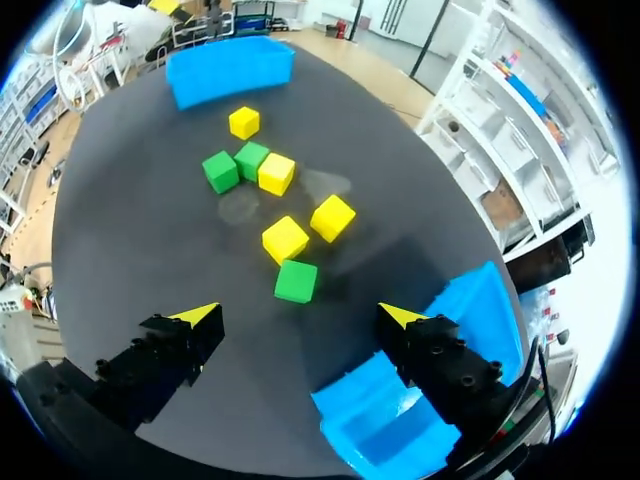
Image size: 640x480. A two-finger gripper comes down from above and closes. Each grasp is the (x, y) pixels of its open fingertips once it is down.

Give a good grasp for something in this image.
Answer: [[264, 270], [314, 259]]

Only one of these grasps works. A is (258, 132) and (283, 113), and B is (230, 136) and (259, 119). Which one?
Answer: B

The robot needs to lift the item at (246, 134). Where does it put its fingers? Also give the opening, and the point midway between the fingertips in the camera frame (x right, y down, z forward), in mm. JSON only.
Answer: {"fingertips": [[220, 133], [268, 120]], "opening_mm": 72, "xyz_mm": [-87, -150, 260]}

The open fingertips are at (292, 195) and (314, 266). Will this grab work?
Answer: No

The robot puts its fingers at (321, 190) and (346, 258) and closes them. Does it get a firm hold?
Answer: Yes

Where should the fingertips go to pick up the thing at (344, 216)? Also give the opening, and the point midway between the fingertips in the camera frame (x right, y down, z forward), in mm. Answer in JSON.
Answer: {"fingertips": [[311, 206], [350, 239]], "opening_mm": 53, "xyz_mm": [24, -11, 218]}

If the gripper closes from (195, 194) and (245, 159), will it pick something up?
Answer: No

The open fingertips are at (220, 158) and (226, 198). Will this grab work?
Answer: Yes

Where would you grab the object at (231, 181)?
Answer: [[198, 169], [228, 199]]

